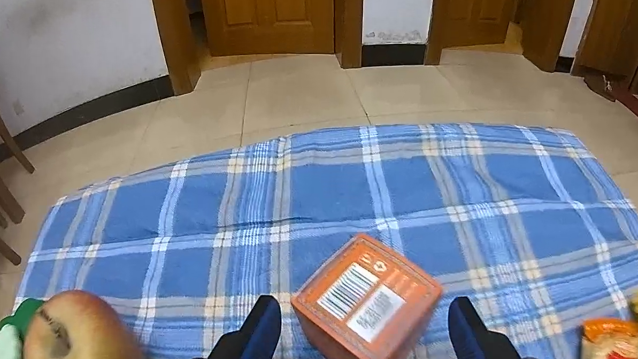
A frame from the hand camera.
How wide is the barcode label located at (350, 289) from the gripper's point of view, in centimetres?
1.3 cm
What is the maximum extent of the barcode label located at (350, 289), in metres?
0.022 m
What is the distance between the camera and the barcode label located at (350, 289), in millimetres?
121 mm
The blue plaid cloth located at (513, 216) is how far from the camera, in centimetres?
20.9 cm
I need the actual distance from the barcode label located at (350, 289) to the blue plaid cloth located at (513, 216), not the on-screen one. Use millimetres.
140 mm
